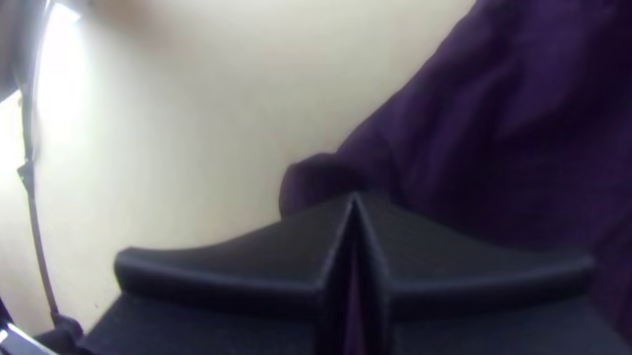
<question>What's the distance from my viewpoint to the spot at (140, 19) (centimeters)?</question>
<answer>22.0 centimeters</answer>
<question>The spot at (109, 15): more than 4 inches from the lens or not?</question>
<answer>Yes</answer>
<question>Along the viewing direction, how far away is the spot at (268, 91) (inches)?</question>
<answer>7.7 inches</answer>
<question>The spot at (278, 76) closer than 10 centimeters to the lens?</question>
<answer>No</answer>
